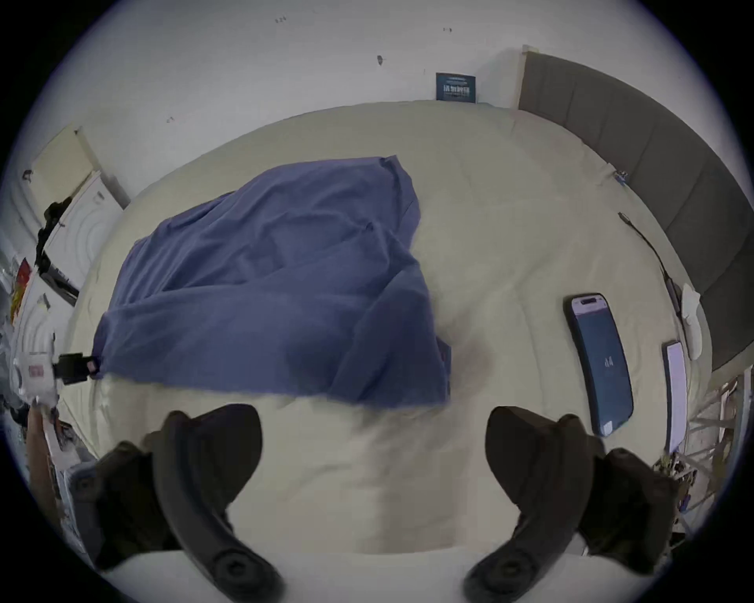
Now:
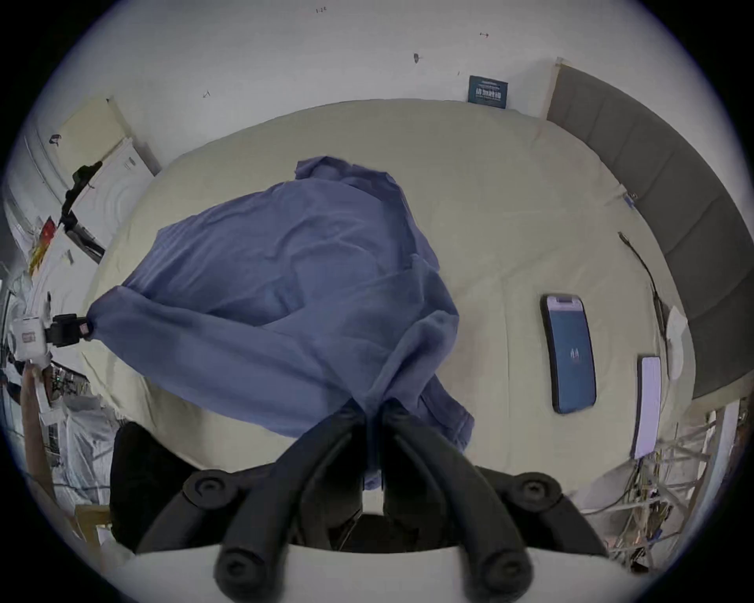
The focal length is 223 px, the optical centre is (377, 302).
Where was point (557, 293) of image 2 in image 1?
[580, 294]
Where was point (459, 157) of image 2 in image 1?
[439, 151]
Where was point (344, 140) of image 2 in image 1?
[309, 148]
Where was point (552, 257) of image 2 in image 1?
[565, 250]
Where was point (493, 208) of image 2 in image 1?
[490, 201]
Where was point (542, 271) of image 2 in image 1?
[558, 269]
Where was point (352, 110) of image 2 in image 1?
[317, 119]
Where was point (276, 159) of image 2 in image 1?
[237, 177]
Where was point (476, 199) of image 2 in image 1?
[468, 193]
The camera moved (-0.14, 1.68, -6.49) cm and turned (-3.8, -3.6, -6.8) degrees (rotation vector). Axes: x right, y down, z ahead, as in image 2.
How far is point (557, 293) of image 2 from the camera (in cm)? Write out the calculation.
Same point in image 1: (580, 294)
Lens distortion: too large to triangulate
Estimated depth ≈ 23.4 cm
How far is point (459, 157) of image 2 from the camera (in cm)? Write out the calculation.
Same point in image 1: (439, 151)
Lens distortion: too large to triangulate
Estimated depth ≈ 36.7 cm
